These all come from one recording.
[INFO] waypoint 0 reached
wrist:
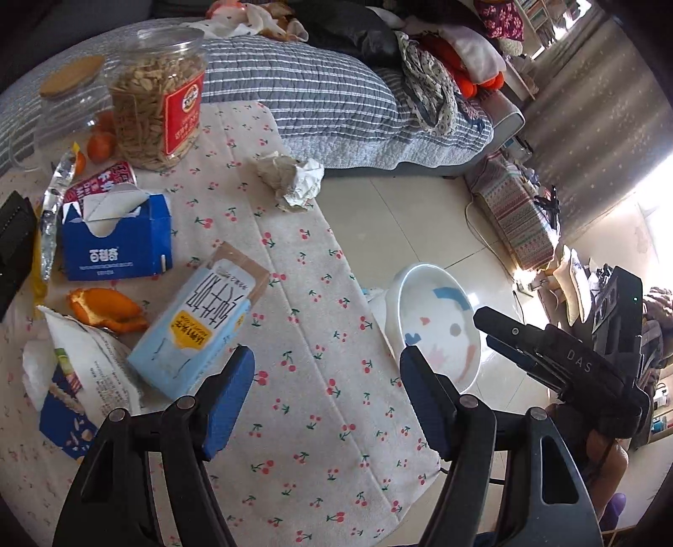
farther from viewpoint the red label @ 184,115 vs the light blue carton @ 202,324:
the red label
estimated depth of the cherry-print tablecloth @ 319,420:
20 centimetres
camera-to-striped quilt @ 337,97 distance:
42 centimetres
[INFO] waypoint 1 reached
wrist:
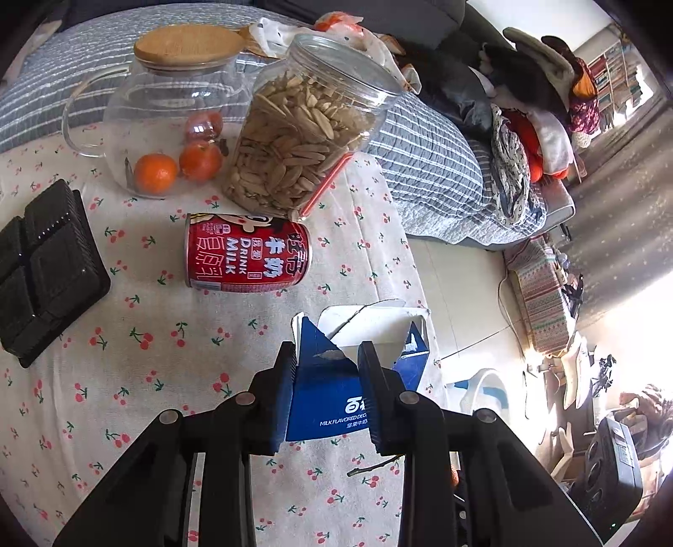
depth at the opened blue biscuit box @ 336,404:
12 centimetres
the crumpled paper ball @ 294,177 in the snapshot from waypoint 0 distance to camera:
24 centimetres
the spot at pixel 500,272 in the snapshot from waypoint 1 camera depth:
115 centimetres
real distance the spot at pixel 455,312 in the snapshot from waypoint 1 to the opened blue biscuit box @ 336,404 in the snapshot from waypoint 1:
84 centimetres
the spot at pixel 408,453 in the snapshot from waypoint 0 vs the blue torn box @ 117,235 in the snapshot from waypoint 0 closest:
the blue torn box @ 117,235 in the snapshot from waypoint 0
